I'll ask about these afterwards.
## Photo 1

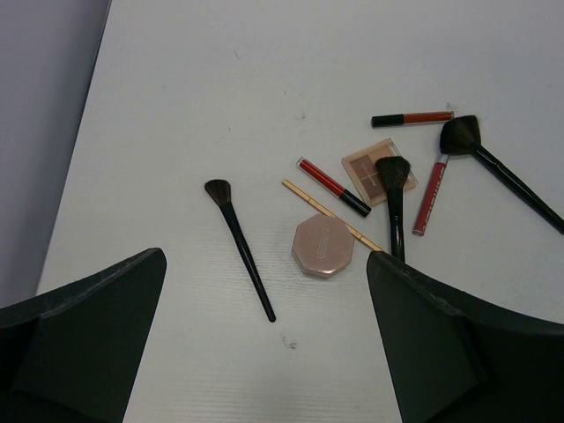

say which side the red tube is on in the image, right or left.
right
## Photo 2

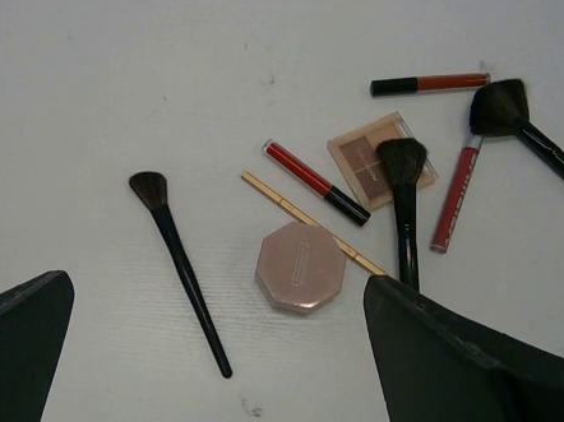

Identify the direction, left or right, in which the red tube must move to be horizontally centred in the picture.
left
